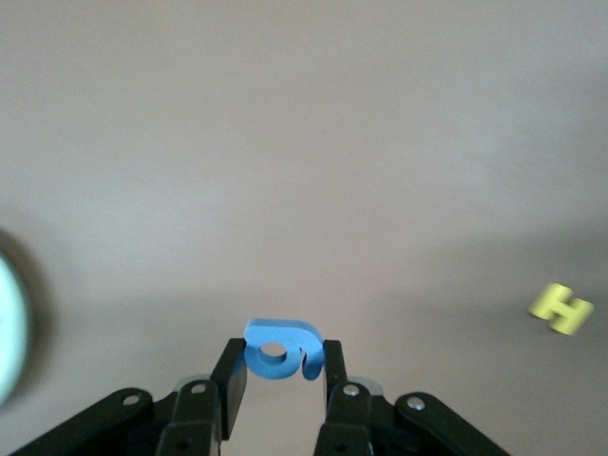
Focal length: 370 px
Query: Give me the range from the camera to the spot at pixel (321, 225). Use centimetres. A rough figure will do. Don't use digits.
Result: thirty-two centimetres
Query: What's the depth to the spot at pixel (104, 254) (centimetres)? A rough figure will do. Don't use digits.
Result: thirty-four centimetres
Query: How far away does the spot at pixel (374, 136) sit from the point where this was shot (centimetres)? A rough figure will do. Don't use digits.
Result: thirty-one centimetres
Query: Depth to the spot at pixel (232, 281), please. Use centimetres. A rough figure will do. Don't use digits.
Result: thirty-three centimetres
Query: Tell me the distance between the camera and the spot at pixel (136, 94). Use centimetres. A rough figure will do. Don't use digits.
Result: thirty-four centimetres
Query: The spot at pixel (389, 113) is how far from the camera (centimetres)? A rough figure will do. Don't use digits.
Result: thirty-one centimetres
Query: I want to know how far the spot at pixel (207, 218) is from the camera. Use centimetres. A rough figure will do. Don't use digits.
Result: thirty-three centimetres
